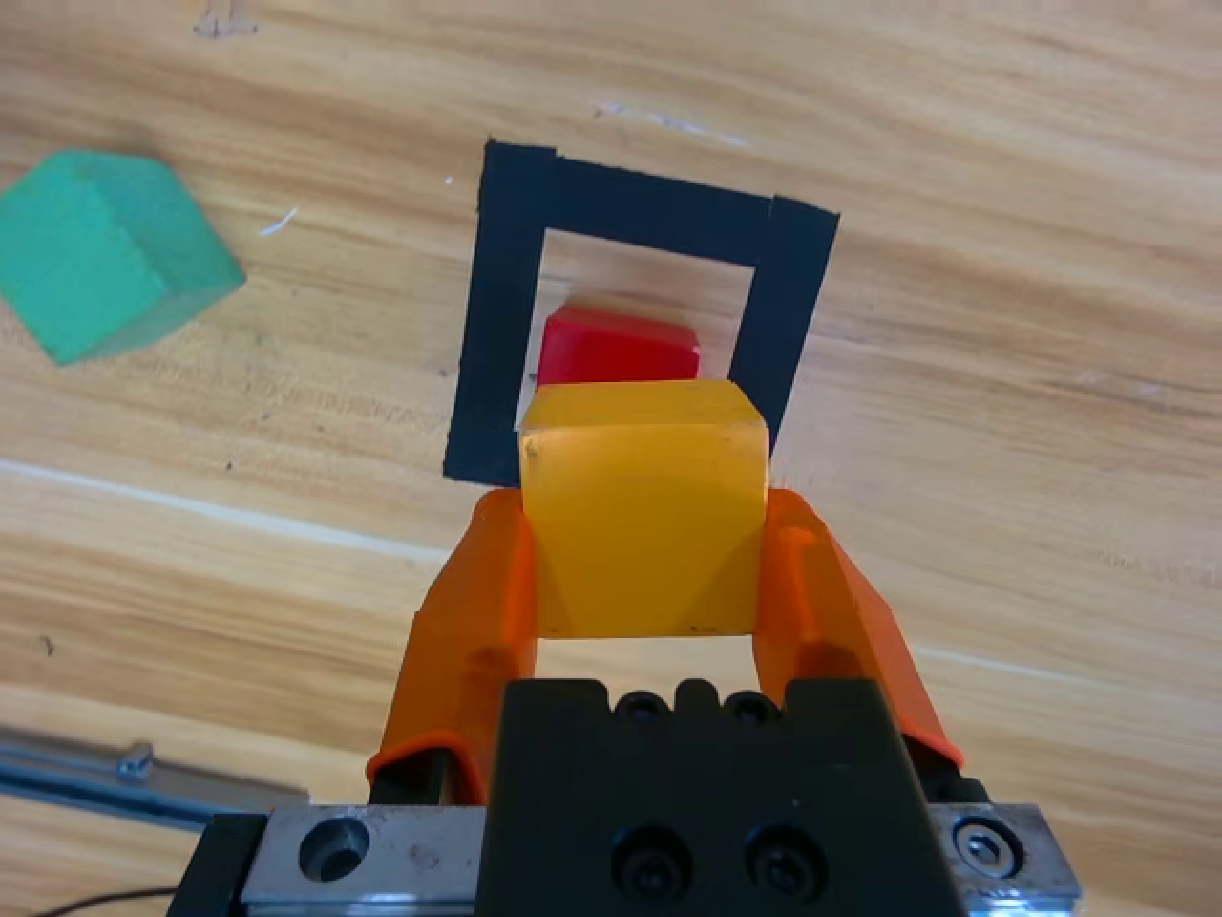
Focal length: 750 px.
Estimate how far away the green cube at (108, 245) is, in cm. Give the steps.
Physical span ≈ 5.6 cm
Endpoints: (13, 312), (187, 191)
Span in the image = √((187 - 13)² + (312 - 191)²) = 212 px
Distance from the camera = focal length × physical span / span in the image = 750 × 5.6 / 212 = 19.8 cm
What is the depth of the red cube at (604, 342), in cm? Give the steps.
Physical span ≈ 4.2 cm
Endpoints: (541, 346), (697, 338)
Span in the image = √((697 - 541)² + (346 - 338)²) = 156 px
Distance from the camera = focal length × physical span / span in the image = 750 × 4.2 / 156 = 20.2 cm
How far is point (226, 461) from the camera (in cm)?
24.7
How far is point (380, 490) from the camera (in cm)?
24.8
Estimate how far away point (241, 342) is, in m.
0.234
